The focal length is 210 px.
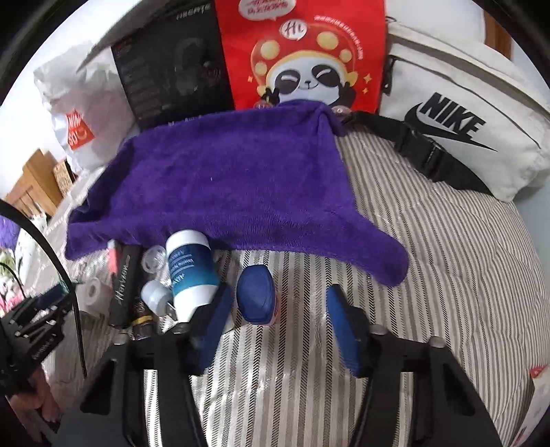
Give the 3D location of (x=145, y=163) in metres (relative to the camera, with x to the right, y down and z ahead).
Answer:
(-0.212, -0.112, 0.274)

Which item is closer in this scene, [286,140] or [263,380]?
[263,380]

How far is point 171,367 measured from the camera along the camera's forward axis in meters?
0.052

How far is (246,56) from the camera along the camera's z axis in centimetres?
21.7

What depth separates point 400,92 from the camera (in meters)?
0.218

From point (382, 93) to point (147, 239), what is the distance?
36.2 cm

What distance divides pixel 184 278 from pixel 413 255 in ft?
0.587

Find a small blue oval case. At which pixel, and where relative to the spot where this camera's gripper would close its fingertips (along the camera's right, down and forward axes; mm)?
[256, 294], offset (-14, -2, -12)

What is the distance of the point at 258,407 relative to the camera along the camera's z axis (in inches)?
4.01

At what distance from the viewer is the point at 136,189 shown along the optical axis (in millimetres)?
237

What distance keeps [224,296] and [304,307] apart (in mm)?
61

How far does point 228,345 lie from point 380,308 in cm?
11.1

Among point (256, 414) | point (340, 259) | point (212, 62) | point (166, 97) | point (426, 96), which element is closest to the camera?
point (256, 414)

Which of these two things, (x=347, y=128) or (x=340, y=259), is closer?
(x=340, y=259)

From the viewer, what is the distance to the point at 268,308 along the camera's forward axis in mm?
113

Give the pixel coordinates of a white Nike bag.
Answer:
[457,117]

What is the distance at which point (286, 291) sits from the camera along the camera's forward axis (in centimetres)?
14.9

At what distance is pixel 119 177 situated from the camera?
0.825ft

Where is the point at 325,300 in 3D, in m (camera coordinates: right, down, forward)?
(0.033, 0.048, 0.142)

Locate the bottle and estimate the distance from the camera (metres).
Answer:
[191, 272], 0.128 metres
